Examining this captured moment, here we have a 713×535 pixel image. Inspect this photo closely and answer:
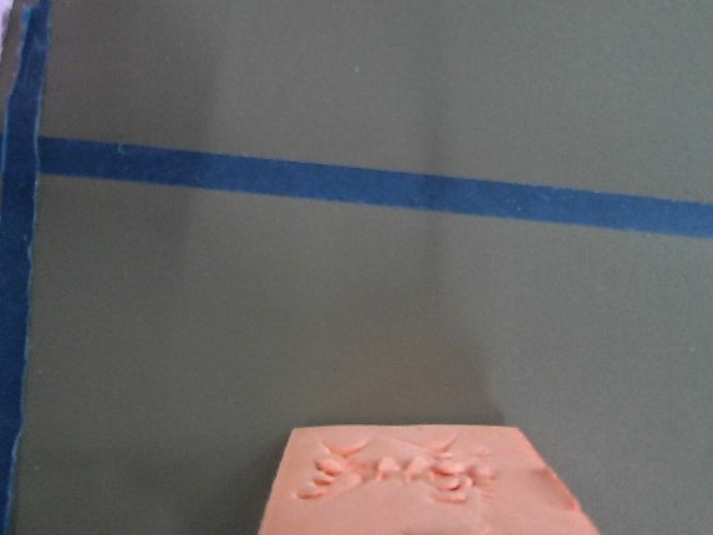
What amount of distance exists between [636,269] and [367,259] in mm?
76

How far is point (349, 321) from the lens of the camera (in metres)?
0.160

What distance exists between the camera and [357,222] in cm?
15.9

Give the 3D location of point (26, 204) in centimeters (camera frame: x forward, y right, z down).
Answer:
(15.6, -8.8, -1.7)

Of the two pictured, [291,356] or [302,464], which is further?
[291,356]

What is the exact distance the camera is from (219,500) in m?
0.161

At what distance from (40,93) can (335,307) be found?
0.097m

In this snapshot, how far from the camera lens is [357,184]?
0.158 meters

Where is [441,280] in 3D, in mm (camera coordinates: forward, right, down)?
(160, 24, 4)

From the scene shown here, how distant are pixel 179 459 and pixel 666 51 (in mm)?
176

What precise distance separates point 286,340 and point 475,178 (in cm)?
6.9

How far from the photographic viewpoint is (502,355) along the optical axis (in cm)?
16.2

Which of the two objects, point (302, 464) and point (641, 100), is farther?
point (641, 100)

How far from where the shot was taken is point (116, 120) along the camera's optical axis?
0.156m

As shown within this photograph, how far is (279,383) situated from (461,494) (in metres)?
0.063

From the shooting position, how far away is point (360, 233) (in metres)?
0.159

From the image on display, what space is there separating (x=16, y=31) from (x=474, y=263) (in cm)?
13.7

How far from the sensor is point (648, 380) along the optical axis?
163 millimetres

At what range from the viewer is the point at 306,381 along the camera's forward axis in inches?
6.31

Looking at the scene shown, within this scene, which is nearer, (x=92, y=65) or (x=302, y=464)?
(x=302, y=464)

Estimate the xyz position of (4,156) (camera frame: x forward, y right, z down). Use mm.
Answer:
(155, -93, -30)
